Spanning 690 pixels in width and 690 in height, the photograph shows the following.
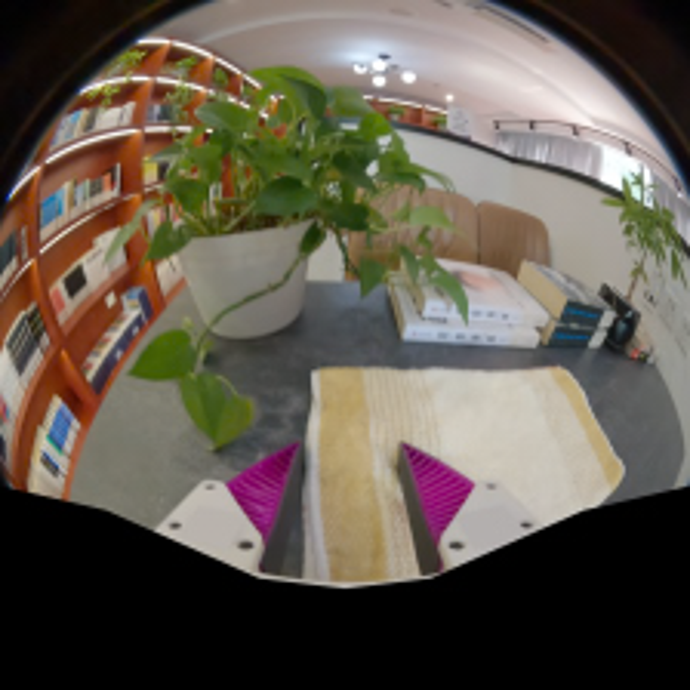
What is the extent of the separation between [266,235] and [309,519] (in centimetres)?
22.4

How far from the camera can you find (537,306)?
335 mm

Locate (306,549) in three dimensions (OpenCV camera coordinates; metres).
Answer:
(-0.025, 0.132, 0.133)

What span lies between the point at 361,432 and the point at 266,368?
12.7cm

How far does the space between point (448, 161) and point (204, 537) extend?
1.52m

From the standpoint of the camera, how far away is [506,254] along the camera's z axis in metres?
0.85

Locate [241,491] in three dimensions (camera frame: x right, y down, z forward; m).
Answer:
(-0.044, 0.063, 0.096)

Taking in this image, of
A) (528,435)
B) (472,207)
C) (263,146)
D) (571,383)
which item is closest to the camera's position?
(263,146)

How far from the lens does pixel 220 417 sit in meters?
0.19

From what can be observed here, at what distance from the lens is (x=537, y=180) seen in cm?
85.6

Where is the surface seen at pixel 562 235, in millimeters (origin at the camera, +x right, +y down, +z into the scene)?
(945, -473, 801)

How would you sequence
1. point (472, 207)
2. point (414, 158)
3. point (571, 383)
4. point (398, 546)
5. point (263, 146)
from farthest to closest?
1. point (414, 158)
2. point (472, 207)
3. point (571, 383)
4. point (263, 146)
5. point (398, 546)

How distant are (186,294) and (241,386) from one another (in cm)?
24.2

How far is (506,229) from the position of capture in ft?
2.67

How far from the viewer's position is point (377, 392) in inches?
9.14

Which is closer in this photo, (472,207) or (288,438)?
(288,438)

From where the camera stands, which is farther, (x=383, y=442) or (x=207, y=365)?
(x=207, y=365)

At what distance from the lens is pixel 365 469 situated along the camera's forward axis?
0.567 ft

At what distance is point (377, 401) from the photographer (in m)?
0.22

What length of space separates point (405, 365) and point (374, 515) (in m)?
0.17

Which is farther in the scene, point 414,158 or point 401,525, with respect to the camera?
point 414,158

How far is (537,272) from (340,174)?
0.37 meters

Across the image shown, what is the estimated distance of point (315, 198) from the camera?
6.82 inches
